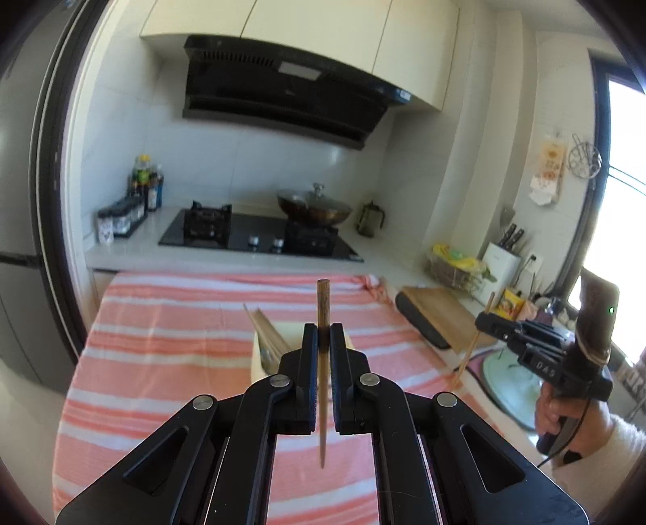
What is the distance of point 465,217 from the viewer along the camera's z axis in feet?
3.27

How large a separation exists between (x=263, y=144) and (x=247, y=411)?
1230mm

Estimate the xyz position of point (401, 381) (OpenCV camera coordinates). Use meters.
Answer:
(0.185, 0.262, 0.510)

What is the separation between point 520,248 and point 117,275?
4.819 feet

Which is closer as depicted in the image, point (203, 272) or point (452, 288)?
point (203, 272)

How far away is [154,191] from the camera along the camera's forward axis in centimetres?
89.9

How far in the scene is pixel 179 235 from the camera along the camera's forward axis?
2.535ft

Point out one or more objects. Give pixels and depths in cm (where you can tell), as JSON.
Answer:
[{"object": "wooden chopstick", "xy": [323, 307]}, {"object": "holder", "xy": [259, 360], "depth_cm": 33.8}]

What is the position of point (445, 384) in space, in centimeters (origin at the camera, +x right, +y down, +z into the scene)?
(30.5, 28.8, 50.8)

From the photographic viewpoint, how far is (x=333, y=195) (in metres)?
1.32

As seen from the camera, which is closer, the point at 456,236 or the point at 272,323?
the point at 272,323

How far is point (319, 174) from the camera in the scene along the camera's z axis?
1.24m

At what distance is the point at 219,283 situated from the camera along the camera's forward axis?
0.66 metres

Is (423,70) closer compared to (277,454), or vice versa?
(277,454)

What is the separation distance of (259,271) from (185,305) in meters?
0.24

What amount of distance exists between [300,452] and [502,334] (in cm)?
33.7

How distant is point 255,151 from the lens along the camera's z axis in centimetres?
108.5

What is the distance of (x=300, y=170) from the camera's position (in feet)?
3.94
